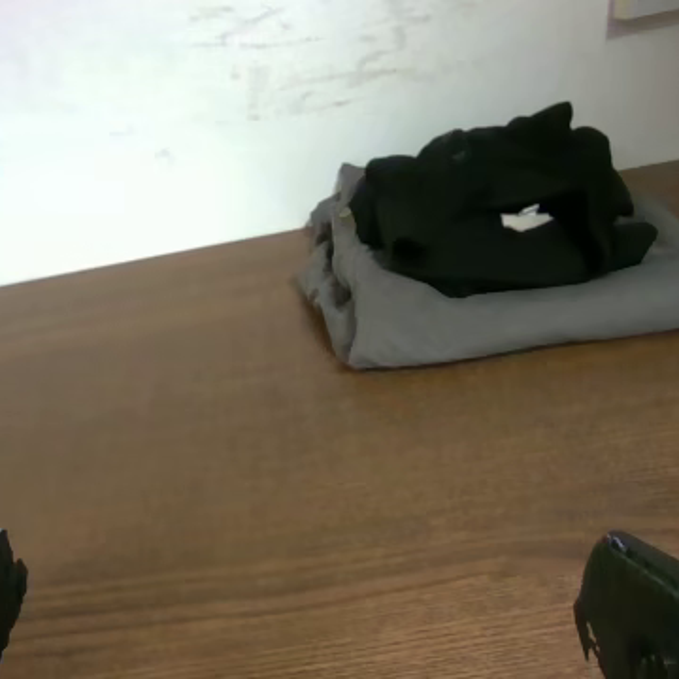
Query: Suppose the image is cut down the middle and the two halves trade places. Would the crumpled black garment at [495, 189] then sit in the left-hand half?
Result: yes
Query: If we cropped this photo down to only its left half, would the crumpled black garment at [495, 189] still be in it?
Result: no
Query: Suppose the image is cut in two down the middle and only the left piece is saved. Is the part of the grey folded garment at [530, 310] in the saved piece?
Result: no
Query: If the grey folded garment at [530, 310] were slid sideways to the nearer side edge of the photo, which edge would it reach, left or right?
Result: right
